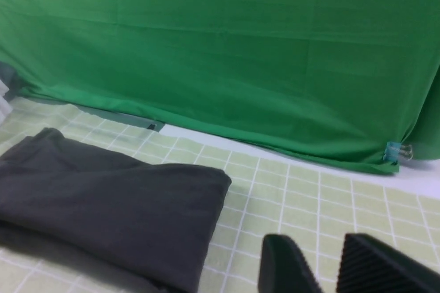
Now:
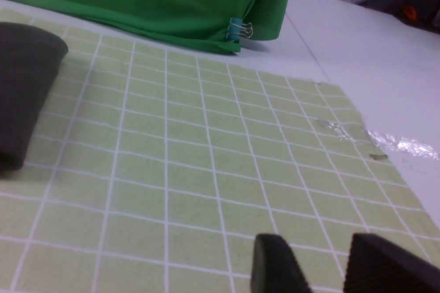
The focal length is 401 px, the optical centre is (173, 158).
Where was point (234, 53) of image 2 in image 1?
[392, 173]
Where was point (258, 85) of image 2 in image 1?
[419, 213]
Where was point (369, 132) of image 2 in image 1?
out of view
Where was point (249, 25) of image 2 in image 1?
[408, 148]
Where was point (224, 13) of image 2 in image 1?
[380, 137]
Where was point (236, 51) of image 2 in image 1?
[394, 171]
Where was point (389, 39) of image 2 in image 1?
out of view
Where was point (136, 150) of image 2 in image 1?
hidden
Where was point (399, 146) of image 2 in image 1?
out of view
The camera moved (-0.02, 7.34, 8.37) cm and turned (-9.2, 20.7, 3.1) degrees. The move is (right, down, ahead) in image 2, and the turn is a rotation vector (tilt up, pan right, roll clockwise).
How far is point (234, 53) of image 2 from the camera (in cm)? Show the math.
In image 1: (392, 173)
Lens distortion: small
Without the rotation = (392, 173) rotated by (9.2, -20.7, -3.1) degrees = (229, 103)
Shift in y = 103 - 53 = 50 px
Pixels from centre = 103 - 158 = -55 px
Depth = (focal length * move down - pixels from centre * move ahead) / shift = (401 * 7.34 - (-55) * 8.37) / 50 = (2943.34 - (-460.35)) / 50 = 3403.69 / 50 = 68.1 cm
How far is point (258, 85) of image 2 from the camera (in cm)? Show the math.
In image 1: (419, 213)
Lens distortion: small
Without the rotation = (419, 213) rotated by (9.2, -20.7, -3.1) degrees = (249, 137)
Shift in y = 137 - 85 = 52 px
Pixels from centre = 137 - 158 = -21 px
Depth = (focal length * move down - pixels from centre * move ahead) / shift = (401 * 7.34 - (-21) * 8.37) / 52 = (2943.34 - (-175.77)) / 52 = 3119.11 / 52 = 60.0 cm
